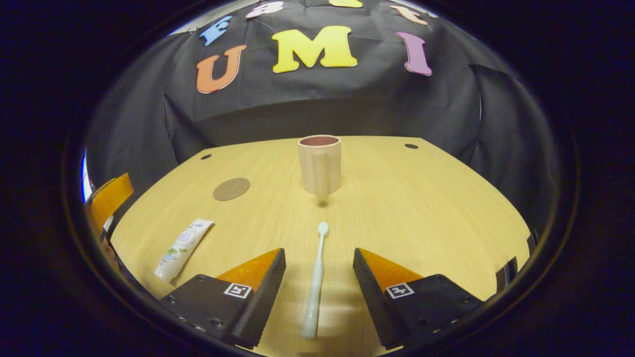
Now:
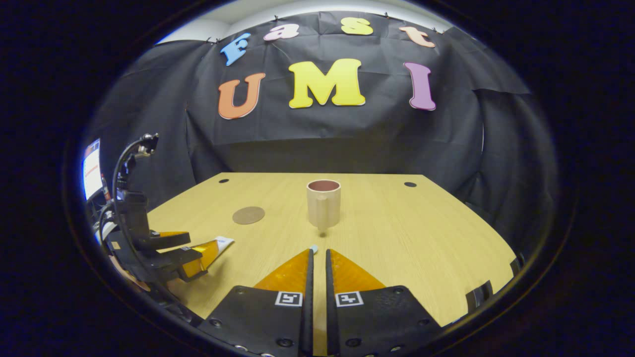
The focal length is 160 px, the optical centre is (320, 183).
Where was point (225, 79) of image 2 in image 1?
[204, 57]
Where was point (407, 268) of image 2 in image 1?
[433, 243]
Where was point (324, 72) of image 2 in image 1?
[311, 38]
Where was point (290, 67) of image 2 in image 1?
[274, 36]
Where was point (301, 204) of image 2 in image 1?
[292, 168]
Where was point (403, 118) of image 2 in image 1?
[398, 80]
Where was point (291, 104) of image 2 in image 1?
[276, 69]
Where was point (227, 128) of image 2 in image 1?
[206, 102]
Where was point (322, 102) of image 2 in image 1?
[310, 64]
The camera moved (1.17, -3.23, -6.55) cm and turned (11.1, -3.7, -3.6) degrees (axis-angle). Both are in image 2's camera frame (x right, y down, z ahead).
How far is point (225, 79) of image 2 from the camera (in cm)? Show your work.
In image 1: (204, 57)
Lens distortion: too large to triangulate
Depth by eye ≈ 65.3 cm
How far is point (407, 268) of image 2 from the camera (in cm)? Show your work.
In image 1: (433, 243)
Lens distortion: too large to triangulate
Depth by eye ≈ 19.4 cm
